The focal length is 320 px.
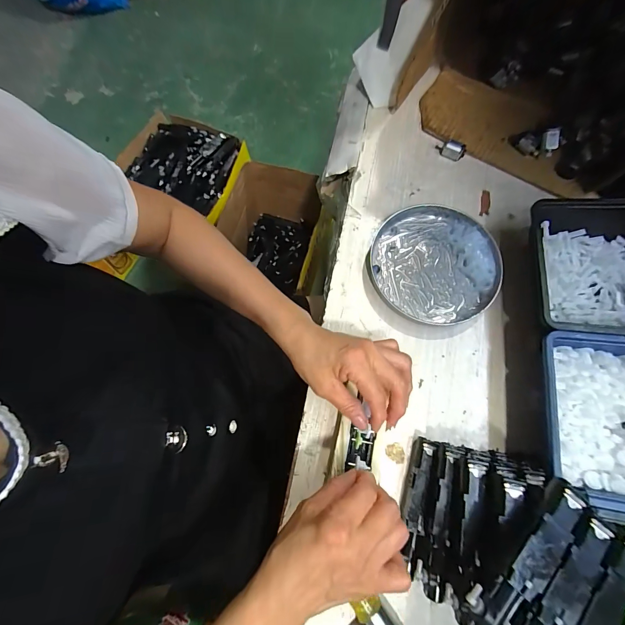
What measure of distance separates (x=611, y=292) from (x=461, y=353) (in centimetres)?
18.3

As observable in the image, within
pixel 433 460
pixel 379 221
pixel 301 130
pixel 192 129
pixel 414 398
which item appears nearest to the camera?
pixel 433 460

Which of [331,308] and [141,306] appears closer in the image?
[141,306]

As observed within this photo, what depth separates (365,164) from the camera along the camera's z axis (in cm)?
41.9

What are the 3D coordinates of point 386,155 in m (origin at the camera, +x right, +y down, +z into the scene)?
(0.100, -0.211, 0.427)

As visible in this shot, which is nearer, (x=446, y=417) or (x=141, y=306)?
(x=141, y=306)

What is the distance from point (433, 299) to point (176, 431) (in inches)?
11.62

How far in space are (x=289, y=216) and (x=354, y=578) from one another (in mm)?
870

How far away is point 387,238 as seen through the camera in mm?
391

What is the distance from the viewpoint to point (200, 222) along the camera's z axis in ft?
1.078

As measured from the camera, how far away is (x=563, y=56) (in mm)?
431

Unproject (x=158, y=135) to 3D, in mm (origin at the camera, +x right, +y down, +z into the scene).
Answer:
(-380, -438, 785)

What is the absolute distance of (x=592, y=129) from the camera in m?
0.392

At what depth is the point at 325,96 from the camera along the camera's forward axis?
1.306 meters

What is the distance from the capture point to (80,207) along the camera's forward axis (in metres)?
0.208

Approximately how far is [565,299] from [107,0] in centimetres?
231.3

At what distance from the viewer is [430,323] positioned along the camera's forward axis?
0.362 m

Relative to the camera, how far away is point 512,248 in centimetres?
38.6

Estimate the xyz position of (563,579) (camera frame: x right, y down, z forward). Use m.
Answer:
(0.170, 0.180, 0.214)

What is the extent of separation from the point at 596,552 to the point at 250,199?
876 millimetres

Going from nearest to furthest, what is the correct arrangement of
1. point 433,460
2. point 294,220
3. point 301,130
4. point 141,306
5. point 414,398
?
1. point 141,306
2. point 433,460
3. point 414,398
4. point 294,220
5. point 301,130

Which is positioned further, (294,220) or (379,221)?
(294,220)

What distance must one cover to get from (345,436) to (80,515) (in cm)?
20.8
